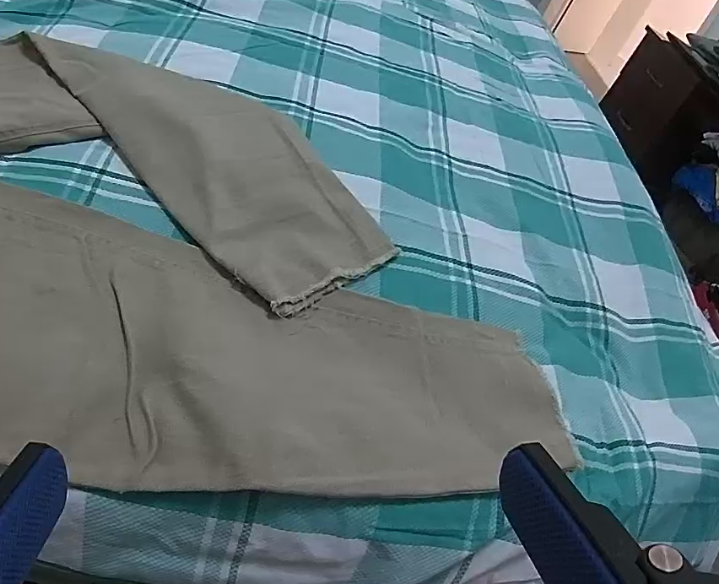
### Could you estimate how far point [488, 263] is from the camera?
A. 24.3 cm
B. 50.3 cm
B

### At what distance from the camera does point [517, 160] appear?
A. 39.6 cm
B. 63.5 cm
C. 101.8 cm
B

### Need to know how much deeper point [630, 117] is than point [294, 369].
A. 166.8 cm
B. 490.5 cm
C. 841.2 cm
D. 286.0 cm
A

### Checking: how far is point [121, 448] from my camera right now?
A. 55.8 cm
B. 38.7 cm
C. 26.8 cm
C

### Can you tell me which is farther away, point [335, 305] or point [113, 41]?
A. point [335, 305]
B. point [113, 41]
B

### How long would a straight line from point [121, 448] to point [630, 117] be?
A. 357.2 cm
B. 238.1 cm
B

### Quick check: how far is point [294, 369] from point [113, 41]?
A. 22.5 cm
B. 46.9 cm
B

